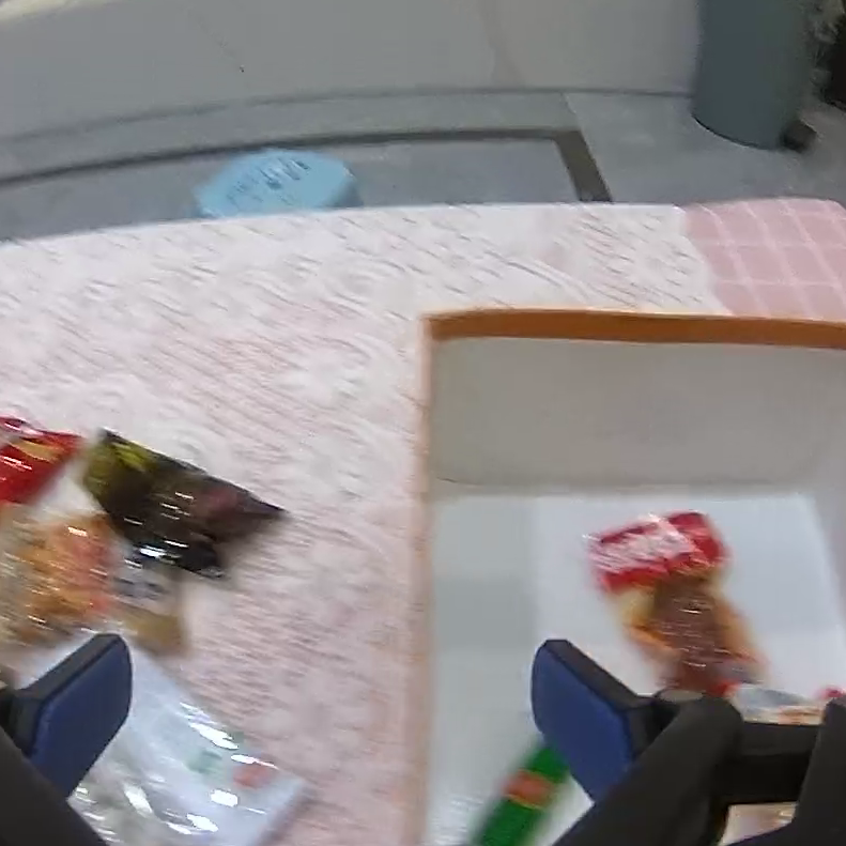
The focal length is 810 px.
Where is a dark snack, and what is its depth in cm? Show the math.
Pixel: (177, 513)
Endpoints: (84, 471), (233, 541)
Apparent size = √((233 - 84)² + (541 - 471)²) = 165 px
Physical size ≈ 8.1 cm
Distance = focal length × physical size / apparent size = 810 × 8.1 / 165 = 39.8 cm
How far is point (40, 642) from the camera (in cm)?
37.4
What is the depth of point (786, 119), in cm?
136.4
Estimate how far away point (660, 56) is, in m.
1.479
